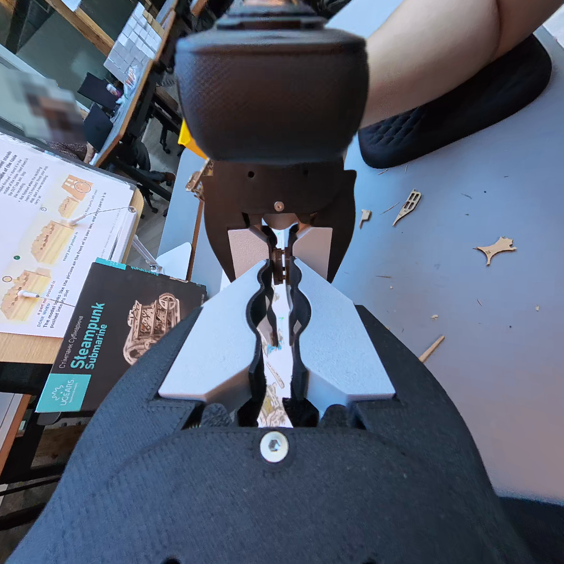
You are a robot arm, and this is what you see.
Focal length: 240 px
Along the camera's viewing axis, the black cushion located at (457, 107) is 26.0 centimeters out.
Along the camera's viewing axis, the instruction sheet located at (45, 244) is 35.8 centimeters out.
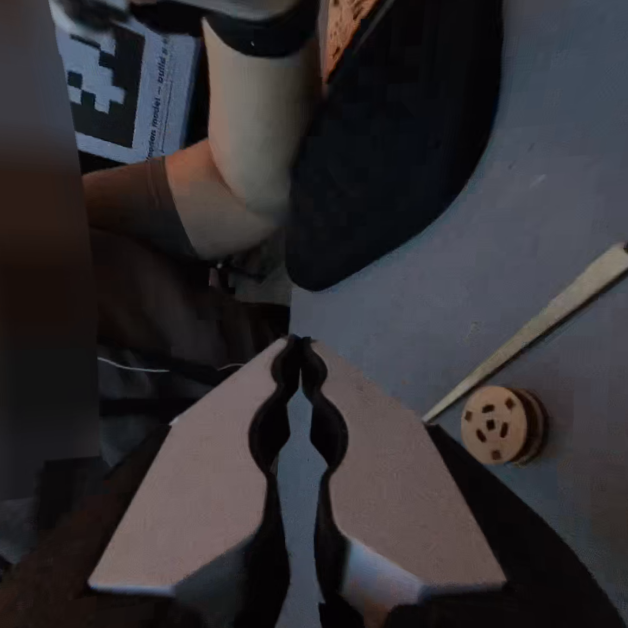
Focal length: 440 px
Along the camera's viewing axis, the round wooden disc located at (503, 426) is 14.0 centimeters out.
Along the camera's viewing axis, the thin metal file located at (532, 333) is 14.5 centimeters out.
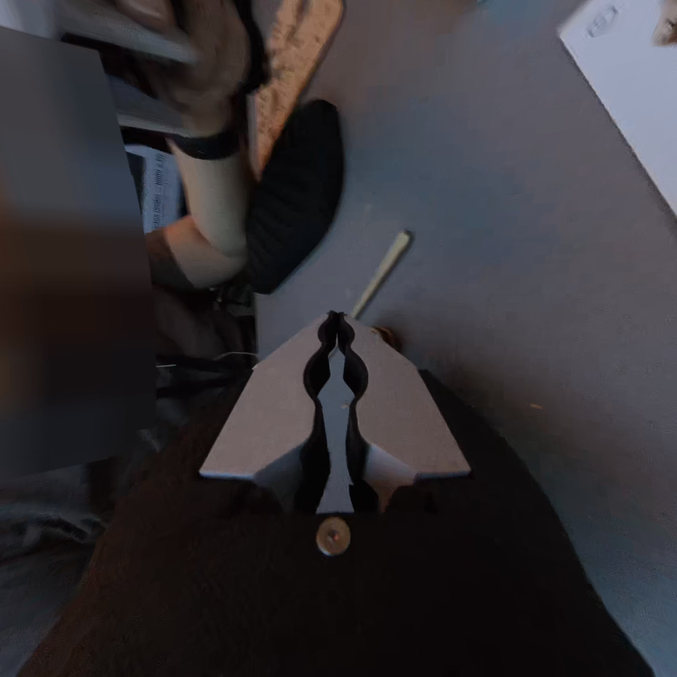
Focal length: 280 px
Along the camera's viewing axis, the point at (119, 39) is 9.2 centimeters out.
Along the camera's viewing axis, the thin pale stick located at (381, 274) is 16.1 centimeters out.
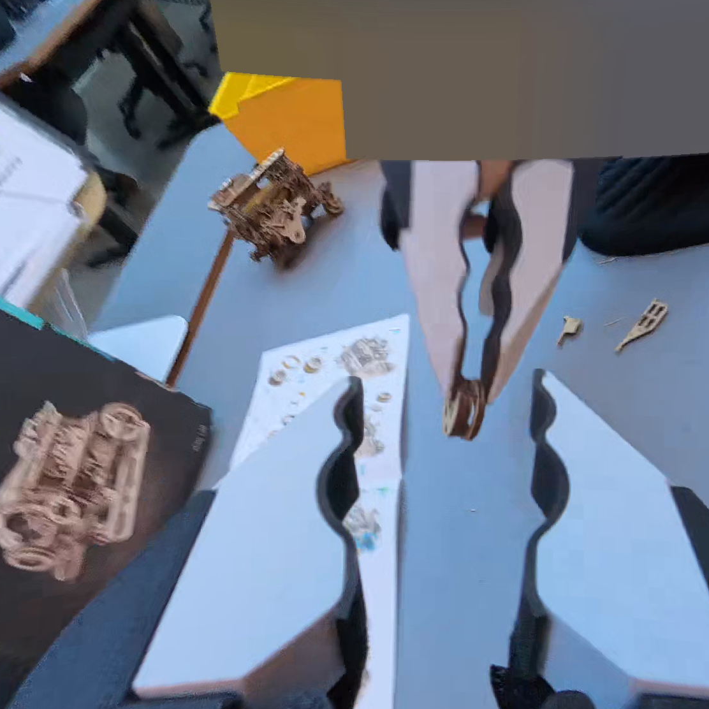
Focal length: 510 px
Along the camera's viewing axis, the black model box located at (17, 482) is 34.4 centimeters out.
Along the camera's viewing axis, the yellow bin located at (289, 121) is 60.9 centimeters out.
